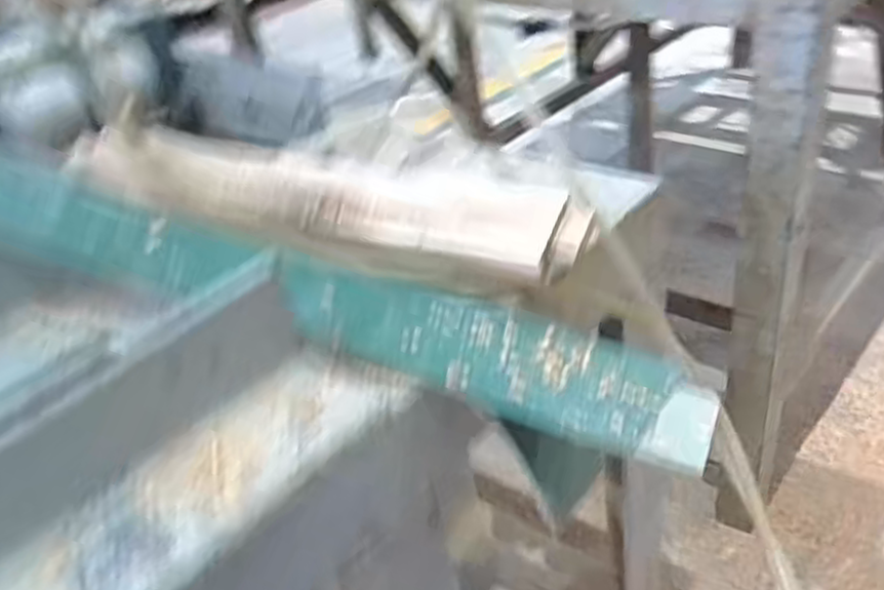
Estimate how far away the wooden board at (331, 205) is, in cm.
53.3
